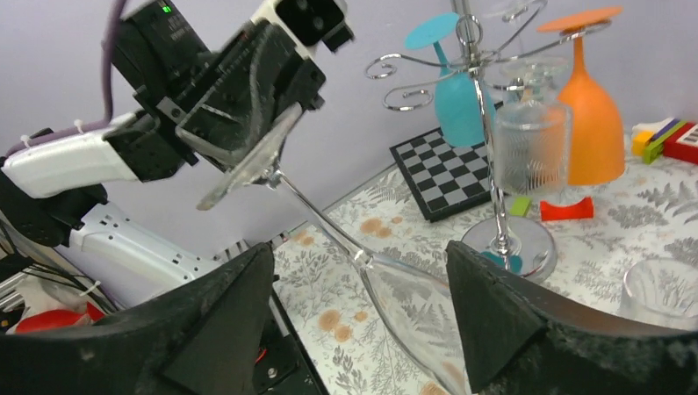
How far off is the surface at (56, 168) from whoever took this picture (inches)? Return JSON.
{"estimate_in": 16.5}

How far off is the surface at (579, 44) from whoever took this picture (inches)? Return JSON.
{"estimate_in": 14.7}

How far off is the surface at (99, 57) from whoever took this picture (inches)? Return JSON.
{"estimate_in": 25.7}

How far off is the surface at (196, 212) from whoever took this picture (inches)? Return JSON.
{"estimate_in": 32.8}

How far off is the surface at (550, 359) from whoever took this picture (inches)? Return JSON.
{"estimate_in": 2.6}

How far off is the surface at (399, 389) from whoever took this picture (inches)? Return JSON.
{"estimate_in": 19.3}

